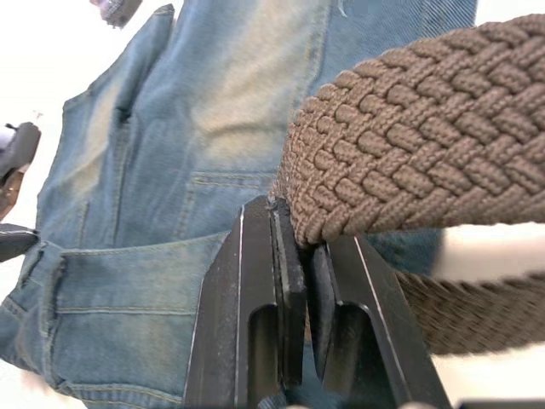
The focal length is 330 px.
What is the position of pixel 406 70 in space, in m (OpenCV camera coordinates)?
(0.026, -0.025, 0.063)

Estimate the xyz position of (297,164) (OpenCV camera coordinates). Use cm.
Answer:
(0.6, -0.8, 7.4)

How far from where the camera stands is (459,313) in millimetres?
109

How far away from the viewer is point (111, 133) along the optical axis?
337 millimetres

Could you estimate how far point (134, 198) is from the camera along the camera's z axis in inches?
11.74

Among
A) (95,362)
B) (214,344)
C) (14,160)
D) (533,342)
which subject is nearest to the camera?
(214,344)

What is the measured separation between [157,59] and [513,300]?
0.387 meters

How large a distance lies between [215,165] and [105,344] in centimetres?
14.8

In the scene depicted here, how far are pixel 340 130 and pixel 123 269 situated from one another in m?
0.232

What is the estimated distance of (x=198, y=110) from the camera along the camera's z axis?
285 millimetres

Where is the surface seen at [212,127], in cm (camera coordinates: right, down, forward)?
(-4.8, -5.9, 26.6)

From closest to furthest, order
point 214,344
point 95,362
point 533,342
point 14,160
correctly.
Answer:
point 214,344, point 533,342, point 95,362, point 14,160

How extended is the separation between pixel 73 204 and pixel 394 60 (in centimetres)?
43.5

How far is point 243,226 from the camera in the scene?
73 mm

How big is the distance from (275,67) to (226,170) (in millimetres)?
85

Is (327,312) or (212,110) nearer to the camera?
(327,312)

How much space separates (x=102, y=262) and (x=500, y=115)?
0.278 metres

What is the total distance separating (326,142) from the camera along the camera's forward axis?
6.8 centimetres

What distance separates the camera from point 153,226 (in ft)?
0.898

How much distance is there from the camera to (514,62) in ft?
0.187

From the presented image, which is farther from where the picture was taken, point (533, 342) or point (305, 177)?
point (533, 342)

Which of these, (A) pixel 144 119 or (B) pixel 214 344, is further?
(A) pixel 144 119

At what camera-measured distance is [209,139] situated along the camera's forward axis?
0.263 meters
